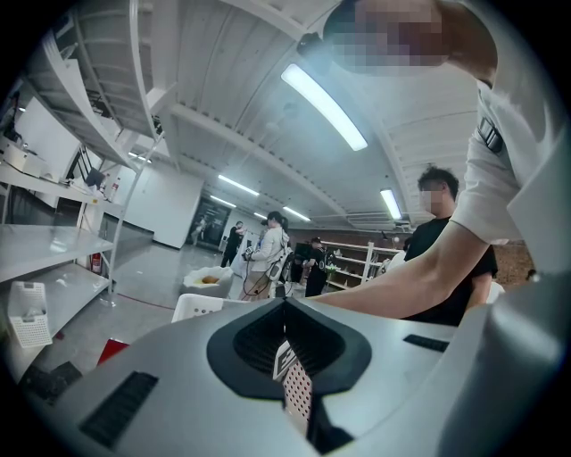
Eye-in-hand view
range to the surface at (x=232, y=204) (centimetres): 524
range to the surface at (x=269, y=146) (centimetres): 245
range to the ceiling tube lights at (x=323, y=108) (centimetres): 108
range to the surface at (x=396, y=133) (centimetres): 127
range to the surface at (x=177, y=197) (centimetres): 436
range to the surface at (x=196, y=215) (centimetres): 483
